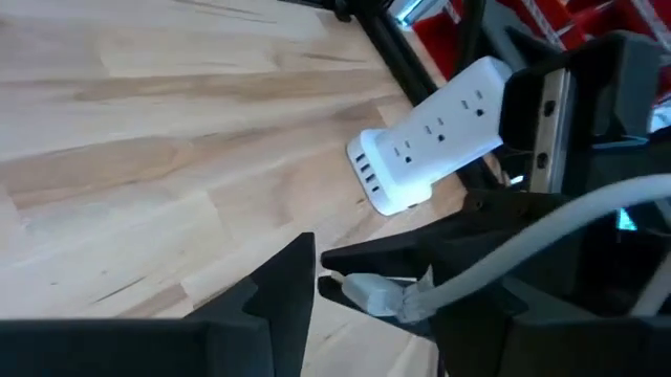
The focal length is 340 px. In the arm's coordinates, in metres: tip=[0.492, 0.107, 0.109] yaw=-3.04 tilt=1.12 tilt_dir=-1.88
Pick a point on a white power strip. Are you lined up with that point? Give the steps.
White power strip: pixel (406, 155)
Where the gripper would land if lowered straight down: (352, 255)
Offset right in the picture ≈ 0.124 m
Offset up in the picture ≈ 0.152 m
Picture right, in the arm's axes = (cos(yaw), sin(yaw)) = (cos(-3.04), sin(-3.04)) = (-0.995, -0.101)
Picture up, in the arm's axes = (-sin(yaw), cos(yaw)) = (0.101, -0.995)
Move = offset right × picture right + offset up × picture up = 0.124 × (-0.995, -0.101) + 0.152 × (0.101, -0.995) = (-0.108, -0.164) m
New position = tip + move = (0.492, 0.107) + (-0.108, -0.164) = (0.384, -0.057) m
Distance to move = √((-0.108)² + (-0.164)²) = 0.196 m
Lined up (within 0.02 m)? 0.196 ≥ 0.02, so no
